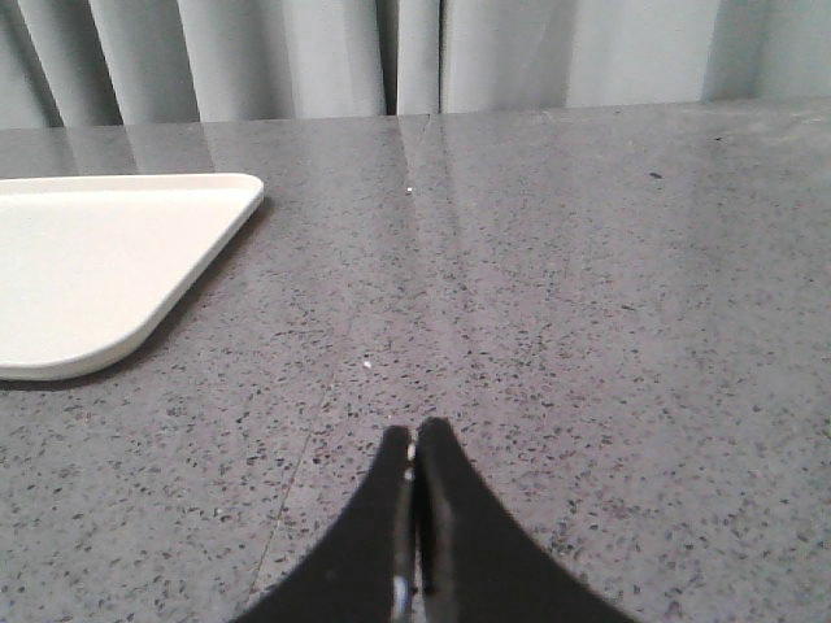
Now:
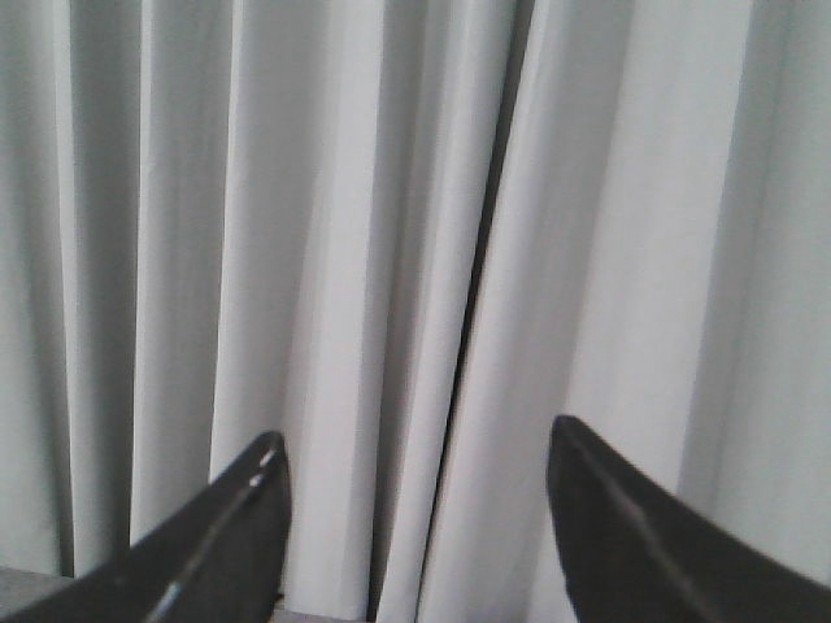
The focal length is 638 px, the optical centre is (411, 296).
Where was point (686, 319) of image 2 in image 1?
out of view
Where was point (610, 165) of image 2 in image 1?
out of view
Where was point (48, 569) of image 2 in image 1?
[35, 126]
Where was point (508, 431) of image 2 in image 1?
out of view
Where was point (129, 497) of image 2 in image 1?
[96, 34]
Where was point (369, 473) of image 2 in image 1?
out of view
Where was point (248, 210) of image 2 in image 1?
out of view
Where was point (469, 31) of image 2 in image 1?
out of view
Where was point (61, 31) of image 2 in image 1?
out of view
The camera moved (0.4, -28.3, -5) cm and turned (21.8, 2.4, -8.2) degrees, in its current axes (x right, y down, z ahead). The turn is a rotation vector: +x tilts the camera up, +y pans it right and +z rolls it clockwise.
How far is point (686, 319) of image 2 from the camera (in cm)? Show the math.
Same point in image 1: out of view, so can't triangulate
Estimated depth ~ 61.3 cm
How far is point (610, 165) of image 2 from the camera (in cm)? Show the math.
Same point in image 1: out of view, so can't triangulate
Estimated depth ~ 63.3 cm
